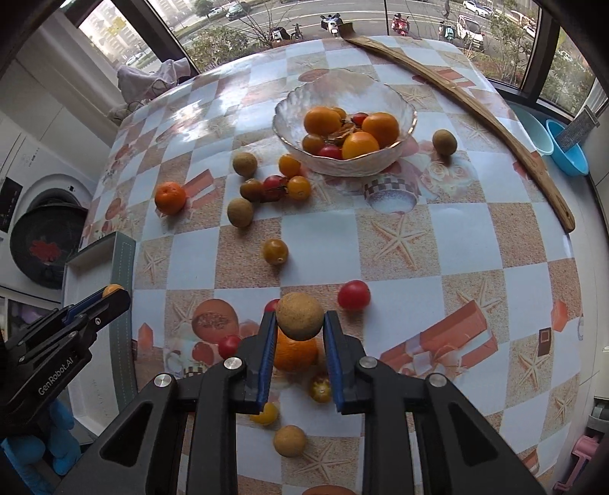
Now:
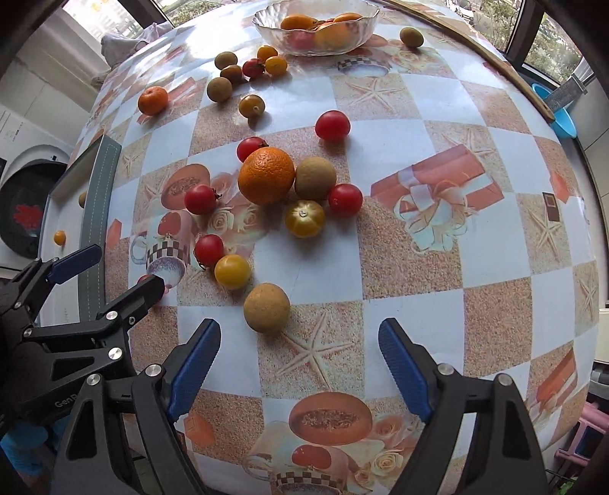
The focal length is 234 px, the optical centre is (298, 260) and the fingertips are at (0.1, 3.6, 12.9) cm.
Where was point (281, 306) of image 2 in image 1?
[301, 445]
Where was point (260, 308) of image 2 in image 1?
[286, 446]
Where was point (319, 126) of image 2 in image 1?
[341, 297]
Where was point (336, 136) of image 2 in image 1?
[356, 309]
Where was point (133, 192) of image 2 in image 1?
[160, 304]
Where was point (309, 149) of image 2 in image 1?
[330, 312]
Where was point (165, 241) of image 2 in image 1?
[200, 367]
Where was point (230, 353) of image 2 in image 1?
[260, 456]
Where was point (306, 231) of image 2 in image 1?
[322, 401]
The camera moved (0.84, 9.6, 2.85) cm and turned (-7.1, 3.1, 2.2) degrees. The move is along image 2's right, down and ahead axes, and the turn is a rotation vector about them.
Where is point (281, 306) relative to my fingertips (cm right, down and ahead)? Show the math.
Same point in image 1: (301, 445)
Lens distortion: too large to triangulate
Estimated depth ≈ 12.2 cm
Right of the camera = (x - centre x) * depth / focal length = (281 - 298) * 12.2 / 234 = -0.9 cm
Down from the camera = (y - centre y) * depth / focal length = (306 - 260) * 12.2 / 234 = 2.4 cm
Offset = (right, down, depth) - fingertips = (-0.9, 2.4, 12.2) - (0.1, 3.6, 12.9) = (-1.0, -1.2, -0.7) cm
Between the fingers? maybe
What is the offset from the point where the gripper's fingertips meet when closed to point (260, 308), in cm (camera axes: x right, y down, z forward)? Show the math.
Same point in image 1: (286, 446)
Lens distortion: too large to triangulate
Estimated depth ≈ 12.0 cm
Right of the camera = (x - centre x) * depth / focal length = (260 - 298) * 12.0 / 234 = -1.9 cm
Down from the camera = (y - centre y) * depth / focal length = (308 - 260) * 12.0 / 234 = 2.5 cm
Offset = (right, down, depth) - fingertips = (-1.9, 2.5, 12.0) - (0.1, 3.6, 12.9) = (-2.0, -1.1, -0.9) cm
Between the fingers? maybe
